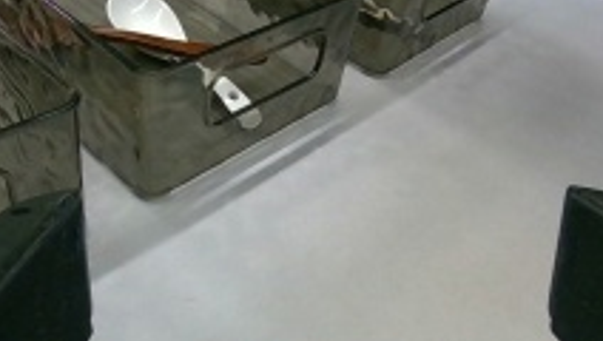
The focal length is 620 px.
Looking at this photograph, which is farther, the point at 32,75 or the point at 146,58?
the point at 146,58

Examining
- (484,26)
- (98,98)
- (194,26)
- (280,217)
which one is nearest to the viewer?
(98,98)

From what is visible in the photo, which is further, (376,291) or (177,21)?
(177,21)

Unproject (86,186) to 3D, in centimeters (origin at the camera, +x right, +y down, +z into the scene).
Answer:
(-10.7, 0.8, 30.1)

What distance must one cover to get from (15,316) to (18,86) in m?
0.222

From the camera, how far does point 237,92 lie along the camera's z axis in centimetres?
30.6

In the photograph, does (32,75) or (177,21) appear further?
(177,21)

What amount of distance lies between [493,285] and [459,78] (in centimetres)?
18.1

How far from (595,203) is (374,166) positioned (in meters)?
0.259

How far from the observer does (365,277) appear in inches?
11.36

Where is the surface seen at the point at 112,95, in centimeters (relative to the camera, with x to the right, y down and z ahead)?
(-8.4, -3.4, 27.2)

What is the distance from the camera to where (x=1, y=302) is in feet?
0.222

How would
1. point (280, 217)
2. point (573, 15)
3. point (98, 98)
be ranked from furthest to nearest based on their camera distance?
point (573, 15), point (280, 217), point (98, 98)

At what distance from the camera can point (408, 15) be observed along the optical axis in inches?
15.36

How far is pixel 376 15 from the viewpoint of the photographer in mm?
386

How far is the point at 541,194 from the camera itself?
354 millimetres

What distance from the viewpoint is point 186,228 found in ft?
0.956

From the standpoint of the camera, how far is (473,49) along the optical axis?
46.4 centimetres

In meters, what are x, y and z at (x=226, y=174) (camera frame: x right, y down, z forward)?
(-0.040, 0.002, 0.322)

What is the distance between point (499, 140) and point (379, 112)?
7.5cm

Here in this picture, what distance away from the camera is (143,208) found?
11.64 inches

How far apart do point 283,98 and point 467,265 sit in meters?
0.128

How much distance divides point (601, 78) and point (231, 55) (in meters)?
0.315
